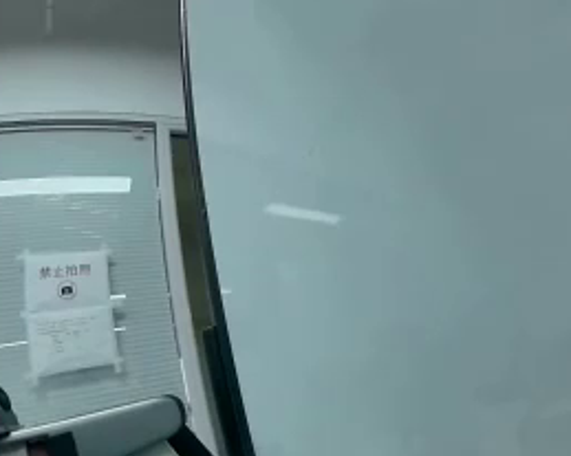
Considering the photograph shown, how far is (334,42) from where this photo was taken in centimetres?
20.4

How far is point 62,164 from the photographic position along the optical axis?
1.410 m

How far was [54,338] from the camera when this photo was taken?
1061mm

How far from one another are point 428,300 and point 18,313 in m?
1.414

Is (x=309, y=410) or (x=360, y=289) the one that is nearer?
(x=360, y=289)

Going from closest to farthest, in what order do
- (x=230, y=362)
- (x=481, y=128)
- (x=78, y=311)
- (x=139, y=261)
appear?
1. (x=481, y=128)
2. (x=230, y=362)
3. (x=78, y=311)
4. (x=139, y=261)

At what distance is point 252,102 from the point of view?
281 mm

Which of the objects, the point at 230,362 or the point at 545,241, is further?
the point at 230,362

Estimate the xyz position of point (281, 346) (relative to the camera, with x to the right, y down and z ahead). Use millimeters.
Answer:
(-4, 82, 223)

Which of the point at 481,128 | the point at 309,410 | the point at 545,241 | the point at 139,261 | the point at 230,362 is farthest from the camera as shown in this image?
the point at 139,261

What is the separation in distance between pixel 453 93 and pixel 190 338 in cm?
132.2

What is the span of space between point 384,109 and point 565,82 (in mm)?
83

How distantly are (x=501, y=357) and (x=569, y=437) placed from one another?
0.127 feet

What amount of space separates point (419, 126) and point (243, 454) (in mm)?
290

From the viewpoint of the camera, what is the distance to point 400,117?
0.158 metres

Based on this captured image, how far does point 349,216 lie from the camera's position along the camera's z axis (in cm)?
18.0

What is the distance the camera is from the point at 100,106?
161.9 cm

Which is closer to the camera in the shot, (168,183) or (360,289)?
(360,289)

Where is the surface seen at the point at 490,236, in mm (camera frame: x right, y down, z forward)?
(76, -1, 115)

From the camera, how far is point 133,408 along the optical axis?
0.516 feet

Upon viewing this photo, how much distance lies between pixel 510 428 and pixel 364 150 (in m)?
0.145

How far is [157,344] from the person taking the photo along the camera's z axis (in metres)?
1.219

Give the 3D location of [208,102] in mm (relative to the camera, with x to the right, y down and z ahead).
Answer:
(-80, -133, 363)
